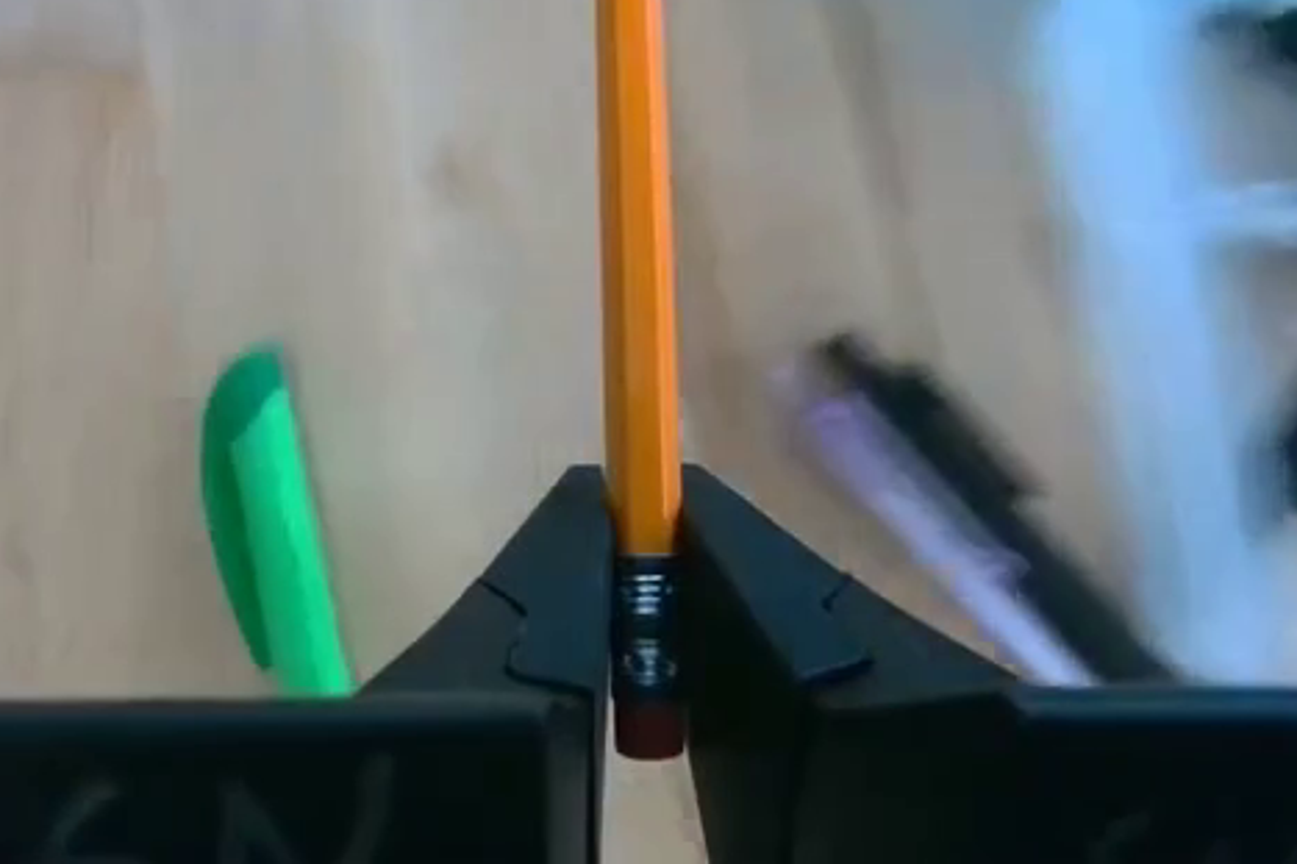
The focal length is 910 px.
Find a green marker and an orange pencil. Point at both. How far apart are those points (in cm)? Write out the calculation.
Green marker: pixel (254, 462), depth ≈ 15.2 cm
Orange pencil: pixel (642, 459), depth ≈ 8.8 cm
Offset across the image ≈ 6.1 cm
Depth offset = 15.2 - 8.8 = 6.4 cm
Distance = √(offset across the image² + depth offset²) = √(6.1² + 6.4²) = 8.8 cm
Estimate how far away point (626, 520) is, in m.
0.09
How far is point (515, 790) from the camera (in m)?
0.03
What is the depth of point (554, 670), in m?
0.06
